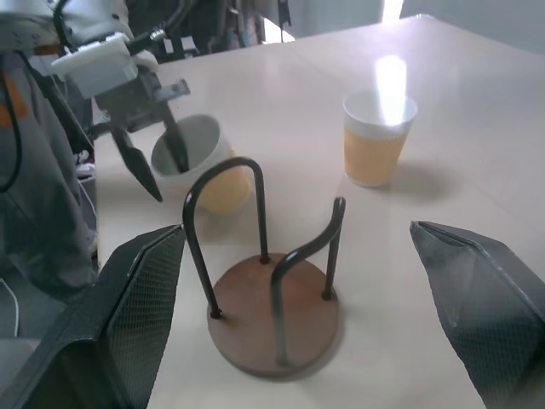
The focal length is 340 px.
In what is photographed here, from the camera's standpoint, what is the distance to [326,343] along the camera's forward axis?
0.249m

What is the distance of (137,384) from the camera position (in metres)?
0.068

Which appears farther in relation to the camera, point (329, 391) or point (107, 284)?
point (329, 391)

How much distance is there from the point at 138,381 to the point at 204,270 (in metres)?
0.170

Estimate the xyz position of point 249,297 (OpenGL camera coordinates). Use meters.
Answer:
(-0.016, -0.078, -0.280)

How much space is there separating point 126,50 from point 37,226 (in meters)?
0.801

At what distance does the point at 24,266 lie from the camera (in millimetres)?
897

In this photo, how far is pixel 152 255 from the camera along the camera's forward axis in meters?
0.077

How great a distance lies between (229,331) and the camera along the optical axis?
0.855 feet

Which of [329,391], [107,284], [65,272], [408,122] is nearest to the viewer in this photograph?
[107,284]

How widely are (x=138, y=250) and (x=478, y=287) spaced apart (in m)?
0.076

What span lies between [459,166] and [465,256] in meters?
0.372

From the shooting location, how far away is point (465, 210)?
0.346 m

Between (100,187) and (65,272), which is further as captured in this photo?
(65,272)

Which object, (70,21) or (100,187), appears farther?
(100,187)

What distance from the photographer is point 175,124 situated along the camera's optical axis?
1.027ft

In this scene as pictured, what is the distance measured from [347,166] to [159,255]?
0.325 m

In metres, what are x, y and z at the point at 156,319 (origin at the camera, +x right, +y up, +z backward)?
(-0.026, -0.027, -0.078)

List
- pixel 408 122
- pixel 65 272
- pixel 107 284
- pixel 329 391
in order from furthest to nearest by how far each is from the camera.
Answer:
pixel 65 272
pixel 408 122
pixel 329 391
pixel 107 284

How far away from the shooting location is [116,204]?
0.388 m

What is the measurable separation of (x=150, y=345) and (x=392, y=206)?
1.060 feet

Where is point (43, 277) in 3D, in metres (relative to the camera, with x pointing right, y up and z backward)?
(-0.631, -0.205, -0.932)

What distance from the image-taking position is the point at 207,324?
26.7cm
